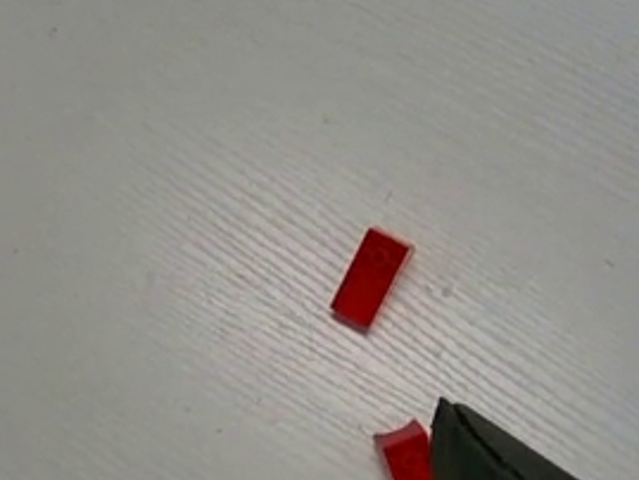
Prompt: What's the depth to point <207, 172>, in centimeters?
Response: ~35.6 cm

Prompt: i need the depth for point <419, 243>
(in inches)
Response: ~13.6 in

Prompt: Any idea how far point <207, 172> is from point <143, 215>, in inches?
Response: ~1.2 in

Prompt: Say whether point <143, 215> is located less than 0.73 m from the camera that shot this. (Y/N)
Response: Y

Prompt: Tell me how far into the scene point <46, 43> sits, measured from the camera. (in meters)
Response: ~0.376 m

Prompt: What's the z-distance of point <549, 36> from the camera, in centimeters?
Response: ~36.8 cm

